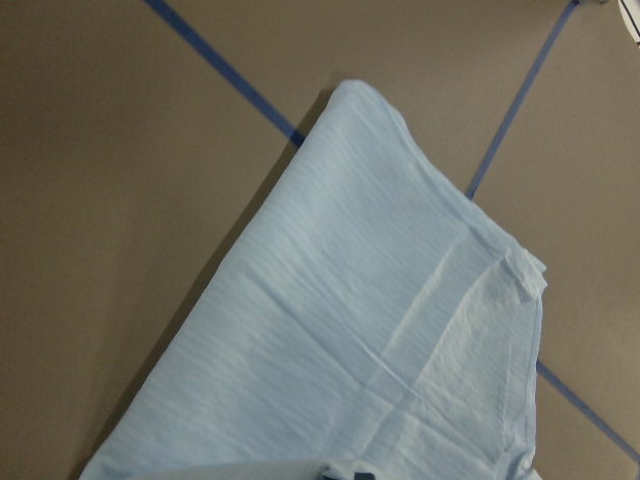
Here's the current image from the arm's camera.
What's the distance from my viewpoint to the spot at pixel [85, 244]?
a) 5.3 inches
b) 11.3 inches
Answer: b
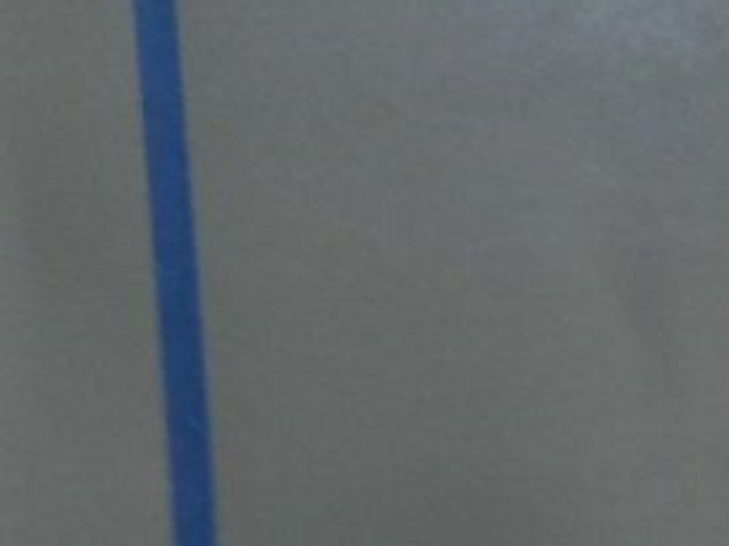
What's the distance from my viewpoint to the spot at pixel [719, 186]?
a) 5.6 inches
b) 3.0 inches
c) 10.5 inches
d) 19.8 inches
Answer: c
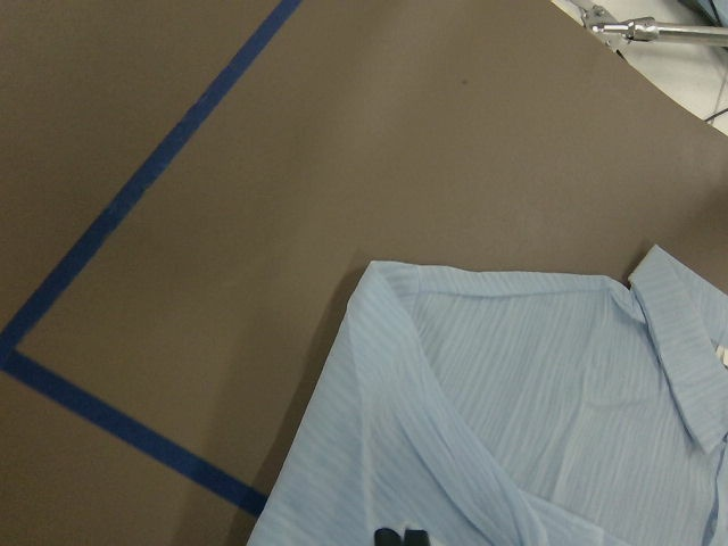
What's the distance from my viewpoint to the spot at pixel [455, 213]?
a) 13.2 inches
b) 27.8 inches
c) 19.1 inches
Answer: a
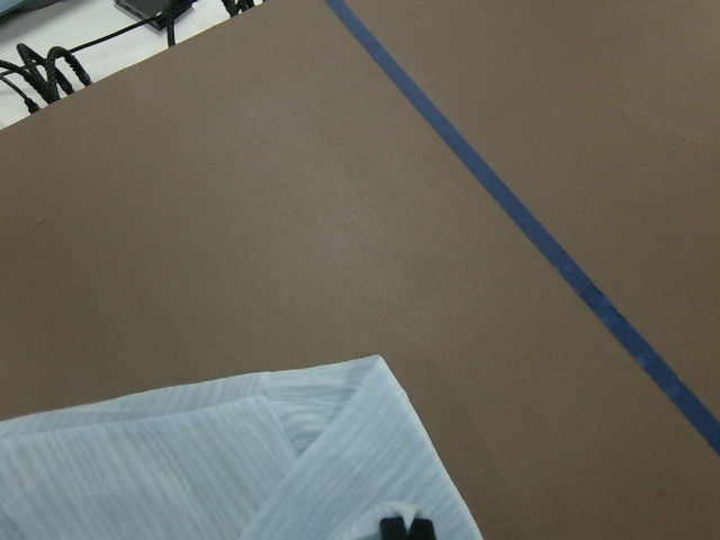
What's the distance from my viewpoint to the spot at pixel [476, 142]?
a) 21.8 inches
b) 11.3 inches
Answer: b
